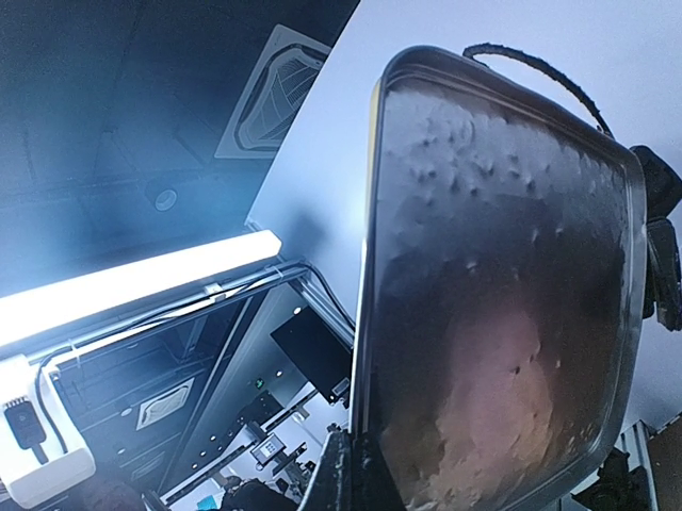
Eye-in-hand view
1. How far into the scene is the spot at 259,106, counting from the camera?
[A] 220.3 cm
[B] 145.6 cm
A
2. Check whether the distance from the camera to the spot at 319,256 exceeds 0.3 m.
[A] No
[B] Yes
B
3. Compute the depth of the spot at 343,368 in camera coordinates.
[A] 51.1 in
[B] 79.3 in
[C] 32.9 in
C
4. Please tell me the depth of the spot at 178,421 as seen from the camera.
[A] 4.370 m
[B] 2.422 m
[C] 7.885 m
A
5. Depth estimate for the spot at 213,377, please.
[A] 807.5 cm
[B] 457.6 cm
B
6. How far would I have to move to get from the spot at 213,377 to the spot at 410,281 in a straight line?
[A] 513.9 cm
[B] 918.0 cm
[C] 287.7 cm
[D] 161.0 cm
A
